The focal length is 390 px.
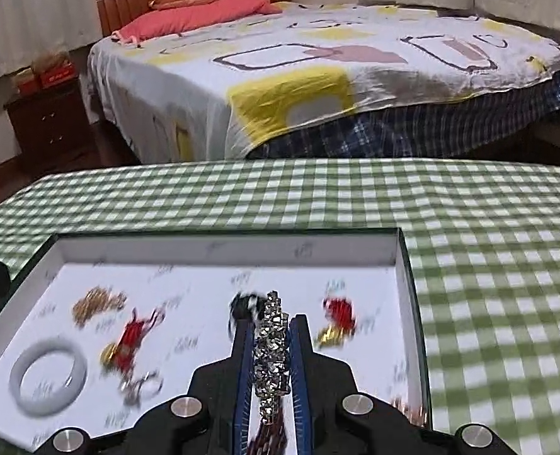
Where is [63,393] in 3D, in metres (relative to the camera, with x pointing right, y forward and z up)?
(-0.154, 0.226, -0.118)

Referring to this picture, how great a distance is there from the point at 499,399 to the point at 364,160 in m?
0.37

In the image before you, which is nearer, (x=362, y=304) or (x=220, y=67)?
(x=362, y=304)

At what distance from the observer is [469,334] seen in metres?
0.24

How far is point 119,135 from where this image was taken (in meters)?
2.20

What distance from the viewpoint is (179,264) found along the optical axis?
1.100 ft

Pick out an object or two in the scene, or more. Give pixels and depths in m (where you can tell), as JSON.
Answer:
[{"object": "red knotted charm", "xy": [133, 340], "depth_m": 0.266}, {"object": "jade-coloured bangle", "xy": [48, 379]}]

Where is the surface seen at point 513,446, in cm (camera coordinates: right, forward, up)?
(13.4, 16.5, -12.4)

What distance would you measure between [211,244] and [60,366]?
0.16 metres

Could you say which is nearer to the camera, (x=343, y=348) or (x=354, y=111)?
(x=343, y=348)

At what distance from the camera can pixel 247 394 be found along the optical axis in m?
0.09

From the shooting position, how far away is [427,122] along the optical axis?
0.75 meters

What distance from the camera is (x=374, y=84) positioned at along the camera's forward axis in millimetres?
640

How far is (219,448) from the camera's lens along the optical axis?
0.07m

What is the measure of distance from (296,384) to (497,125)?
1.06m

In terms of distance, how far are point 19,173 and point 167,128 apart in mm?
1814

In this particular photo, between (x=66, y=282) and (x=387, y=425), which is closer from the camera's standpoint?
(x=387, y=425)

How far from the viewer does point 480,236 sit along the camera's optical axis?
326 mm
